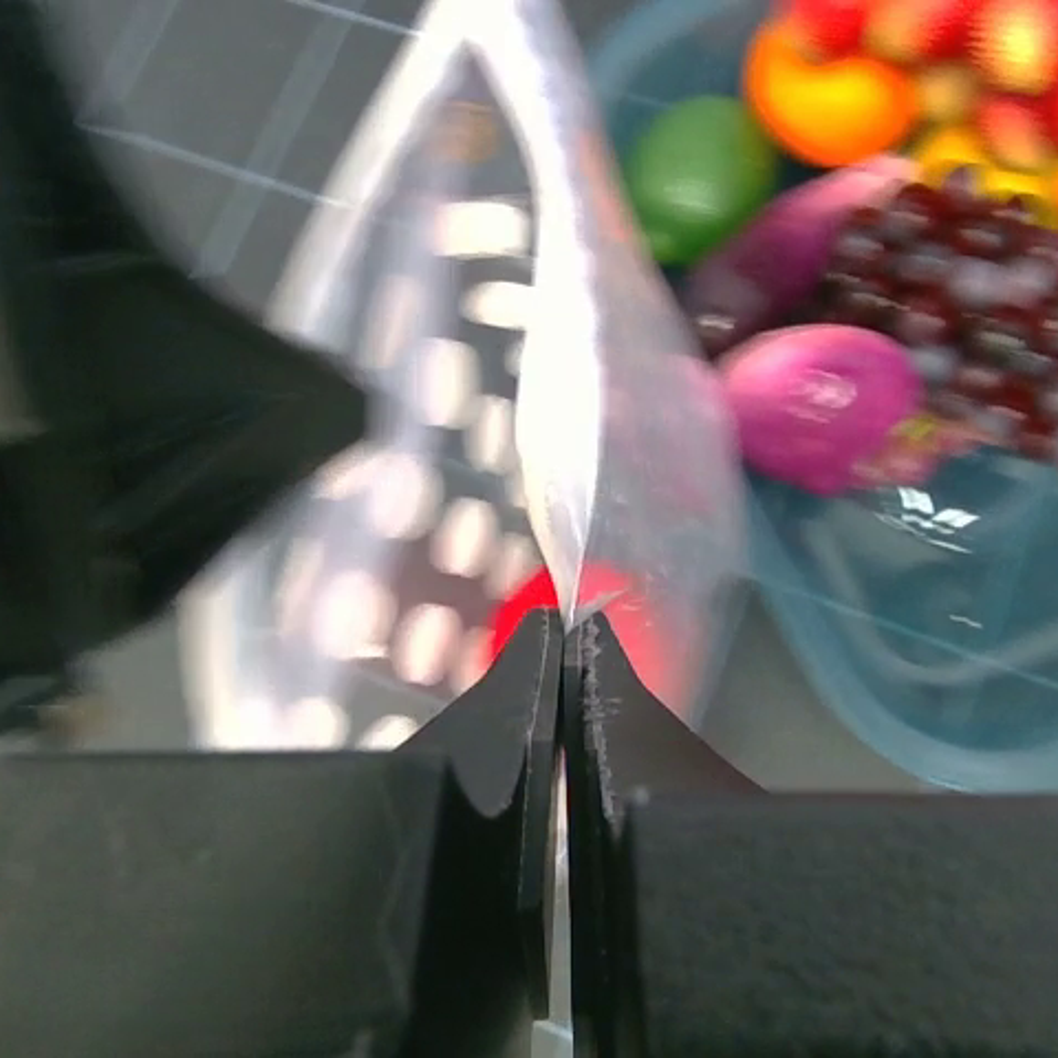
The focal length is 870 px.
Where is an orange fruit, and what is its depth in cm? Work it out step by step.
Location: (827, 93)
Edges: (744, 77), (906, 134)
Span in the image = sqrt((906 - 744)^2 + (134 - 77)^2) = 172 px
Real span: about 7.6 cm
Depth = focal length * real span / span in the image = 870 * 7.6 / 172 = 38.4 cm
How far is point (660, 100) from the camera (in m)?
0.39
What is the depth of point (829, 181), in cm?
38.8
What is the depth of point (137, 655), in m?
0.41
